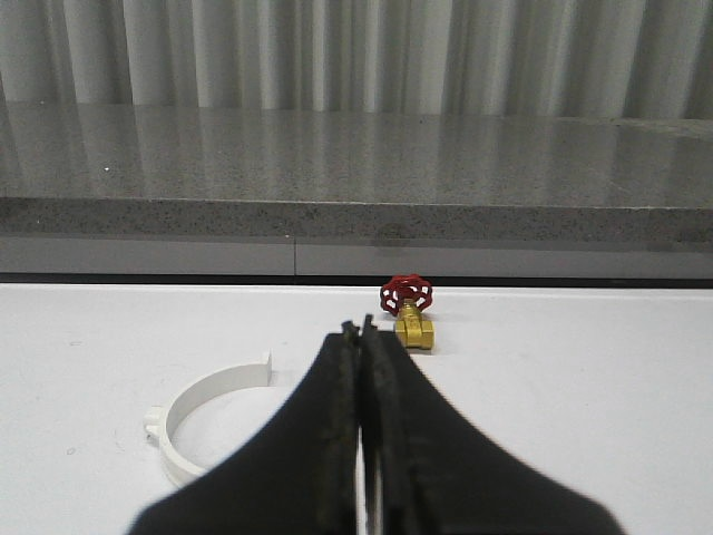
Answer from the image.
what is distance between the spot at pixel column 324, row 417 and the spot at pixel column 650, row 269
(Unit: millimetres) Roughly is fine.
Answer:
About 622 mm
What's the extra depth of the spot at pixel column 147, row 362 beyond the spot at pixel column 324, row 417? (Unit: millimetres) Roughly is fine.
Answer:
About 380 mm
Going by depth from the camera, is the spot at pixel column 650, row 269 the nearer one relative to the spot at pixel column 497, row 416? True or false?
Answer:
False
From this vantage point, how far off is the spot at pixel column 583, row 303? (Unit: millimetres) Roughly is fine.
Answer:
About 578 mm
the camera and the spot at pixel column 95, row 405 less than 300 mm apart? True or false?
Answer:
False
